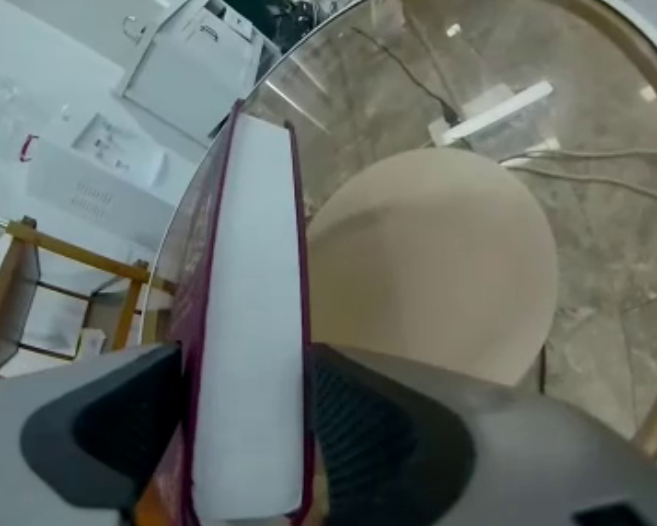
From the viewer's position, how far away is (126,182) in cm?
70.0

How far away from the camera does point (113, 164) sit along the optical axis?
26.50 inches

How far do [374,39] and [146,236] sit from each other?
3.186ft

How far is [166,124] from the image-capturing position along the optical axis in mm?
1362

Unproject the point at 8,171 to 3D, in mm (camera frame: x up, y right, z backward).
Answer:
(328, -1295, -614)

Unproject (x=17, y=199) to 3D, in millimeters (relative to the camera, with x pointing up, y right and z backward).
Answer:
(207, -1231, -651)

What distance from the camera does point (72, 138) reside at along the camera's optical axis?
1.838 ft

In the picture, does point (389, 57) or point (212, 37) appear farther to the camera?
point (212, 37)

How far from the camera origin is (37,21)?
64.2 centimetres

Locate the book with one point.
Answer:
(253,341)

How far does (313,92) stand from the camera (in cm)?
41.1

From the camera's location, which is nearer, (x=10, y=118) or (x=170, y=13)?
(x=10, y=118)

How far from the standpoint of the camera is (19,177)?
656 mm

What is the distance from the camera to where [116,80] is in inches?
43.28

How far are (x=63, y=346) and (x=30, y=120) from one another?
822mm

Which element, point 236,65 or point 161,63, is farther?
point 236,65

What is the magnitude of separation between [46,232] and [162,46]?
1.065m

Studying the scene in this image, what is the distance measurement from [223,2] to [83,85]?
1270 mm
